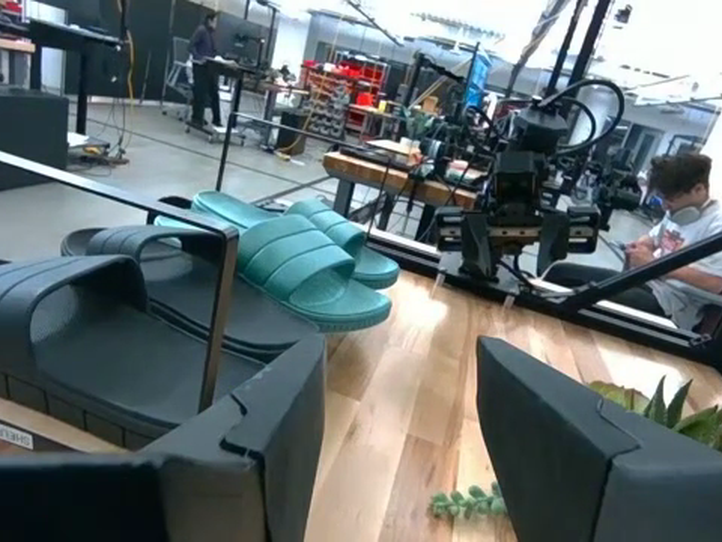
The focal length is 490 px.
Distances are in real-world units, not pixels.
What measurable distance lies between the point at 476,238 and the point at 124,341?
40.4cm

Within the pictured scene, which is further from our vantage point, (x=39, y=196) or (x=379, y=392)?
(x=39, y=196)

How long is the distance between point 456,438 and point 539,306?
40.0 cm

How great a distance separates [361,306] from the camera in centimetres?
43.1

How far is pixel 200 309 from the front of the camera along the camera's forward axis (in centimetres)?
35.2

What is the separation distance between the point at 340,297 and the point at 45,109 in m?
3.565

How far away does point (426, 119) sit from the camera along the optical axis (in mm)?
2674

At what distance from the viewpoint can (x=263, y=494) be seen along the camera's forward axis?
0.061 meters

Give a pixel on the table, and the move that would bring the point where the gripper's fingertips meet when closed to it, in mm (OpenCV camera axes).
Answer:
(399,344), offset (31, 60, 428)

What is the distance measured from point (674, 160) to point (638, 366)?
6.472ft

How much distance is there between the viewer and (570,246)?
0.568 metres

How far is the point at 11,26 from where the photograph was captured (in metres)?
3.429

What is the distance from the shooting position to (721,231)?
661mm

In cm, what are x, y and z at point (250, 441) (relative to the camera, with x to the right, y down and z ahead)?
(-1.4, 2.2, 6.1)

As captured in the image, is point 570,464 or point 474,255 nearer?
point 570,464

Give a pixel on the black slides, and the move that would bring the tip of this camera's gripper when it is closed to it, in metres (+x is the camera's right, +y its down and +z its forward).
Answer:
[45,339], offset (-0.190, 0.019, 0.166)

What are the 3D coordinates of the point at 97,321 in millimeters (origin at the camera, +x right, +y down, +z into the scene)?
(-165, 31, 303)

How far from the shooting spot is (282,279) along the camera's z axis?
0.420 metres

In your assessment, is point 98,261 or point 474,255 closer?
point 98,261
